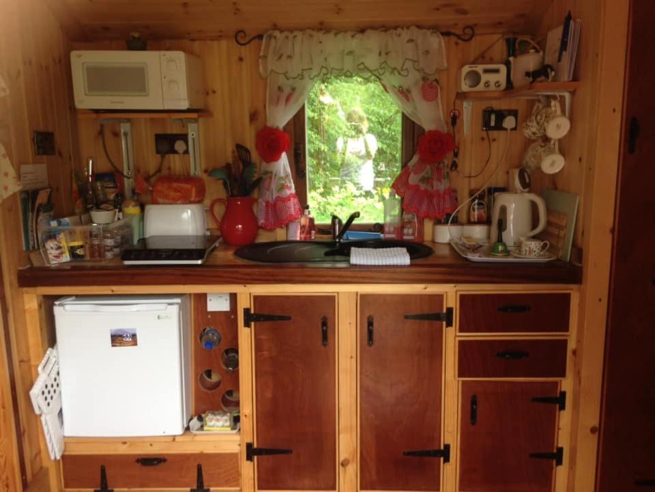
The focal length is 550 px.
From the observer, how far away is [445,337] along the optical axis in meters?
2.05

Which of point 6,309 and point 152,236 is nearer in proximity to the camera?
point 6,309

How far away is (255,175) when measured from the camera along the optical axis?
8.27ft

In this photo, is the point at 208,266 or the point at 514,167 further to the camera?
the point at 514,167

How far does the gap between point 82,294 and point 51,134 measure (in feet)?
2.26

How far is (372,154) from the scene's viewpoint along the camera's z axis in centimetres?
259

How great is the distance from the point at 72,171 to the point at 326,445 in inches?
63.4

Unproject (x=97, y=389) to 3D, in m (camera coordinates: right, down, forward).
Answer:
(-0.88, 0.55, 2.11)

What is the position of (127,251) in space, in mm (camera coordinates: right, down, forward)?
(-766, 20, 2104)

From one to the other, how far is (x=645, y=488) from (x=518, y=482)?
448mm

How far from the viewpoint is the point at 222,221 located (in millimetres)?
2471

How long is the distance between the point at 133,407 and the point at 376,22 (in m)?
1.88

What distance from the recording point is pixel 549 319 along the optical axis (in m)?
2.02

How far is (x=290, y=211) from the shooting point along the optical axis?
8.20 ft

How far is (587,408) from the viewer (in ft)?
6.59

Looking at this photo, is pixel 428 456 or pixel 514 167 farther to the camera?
pixel 514 167

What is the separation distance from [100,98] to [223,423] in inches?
55.1

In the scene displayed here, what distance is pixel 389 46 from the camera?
238 cm

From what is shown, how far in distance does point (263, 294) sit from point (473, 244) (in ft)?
3.02

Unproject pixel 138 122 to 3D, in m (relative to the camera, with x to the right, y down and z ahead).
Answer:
(-0.87, -0.57, 2.54)

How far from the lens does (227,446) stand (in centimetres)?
217
